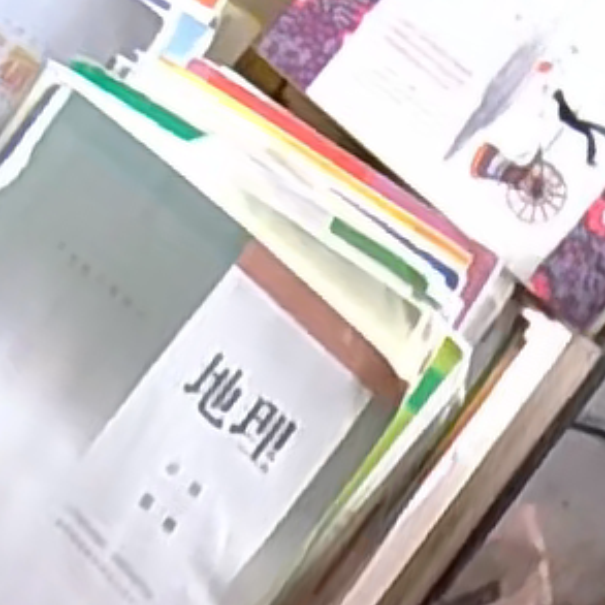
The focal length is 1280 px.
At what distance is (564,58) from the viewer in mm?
604

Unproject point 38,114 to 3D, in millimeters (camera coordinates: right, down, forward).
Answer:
(-112, -81, 554)

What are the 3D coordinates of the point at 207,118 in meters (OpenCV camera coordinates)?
(-0.044, -0.086, 0.600)

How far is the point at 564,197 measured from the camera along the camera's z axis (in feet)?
1.977

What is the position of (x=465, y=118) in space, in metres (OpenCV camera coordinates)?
(0.081, -0.091, 0.627)

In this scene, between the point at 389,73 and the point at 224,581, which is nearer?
the point at 224,581

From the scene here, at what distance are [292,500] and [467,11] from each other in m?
0.263

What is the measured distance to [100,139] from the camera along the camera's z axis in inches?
21.55

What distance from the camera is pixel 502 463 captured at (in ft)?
2.508

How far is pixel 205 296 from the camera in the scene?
1.765 ft

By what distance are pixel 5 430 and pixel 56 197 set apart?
9.8 cm

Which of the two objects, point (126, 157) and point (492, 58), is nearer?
point (126, 157)

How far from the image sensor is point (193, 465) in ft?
1.741

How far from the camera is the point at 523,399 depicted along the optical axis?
29.96 inches

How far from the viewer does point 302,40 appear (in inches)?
26.00

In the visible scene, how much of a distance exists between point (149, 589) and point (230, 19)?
1.058 ft

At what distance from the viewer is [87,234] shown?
55.2 cm

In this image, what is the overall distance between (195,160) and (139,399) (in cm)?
10.2

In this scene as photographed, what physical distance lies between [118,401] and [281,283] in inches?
3.37

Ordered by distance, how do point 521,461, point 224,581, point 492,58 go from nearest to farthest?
point 224,581 < point 492,58 < point 521,461

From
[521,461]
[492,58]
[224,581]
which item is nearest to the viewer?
[224,581]

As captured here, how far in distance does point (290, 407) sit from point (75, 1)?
0.920 ft

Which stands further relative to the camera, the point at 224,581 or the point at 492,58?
the point at 492,58
